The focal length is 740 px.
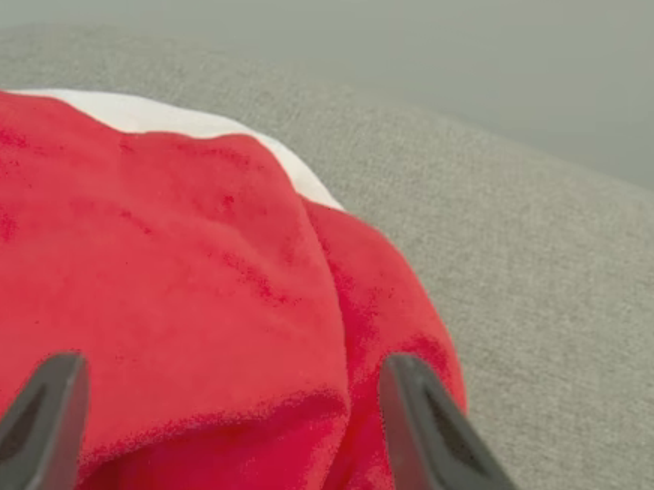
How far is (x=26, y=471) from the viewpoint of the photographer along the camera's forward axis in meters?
0.08

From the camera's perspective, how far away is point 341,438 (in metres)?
0.16

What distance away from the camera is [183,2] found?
0.60 meters

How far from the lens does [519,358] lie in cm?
24.4

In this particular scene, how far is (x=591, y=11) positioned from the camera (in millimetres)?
555

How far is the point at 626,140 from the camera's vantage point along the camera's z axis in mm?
625

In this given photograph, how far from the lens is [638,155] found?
634 mm
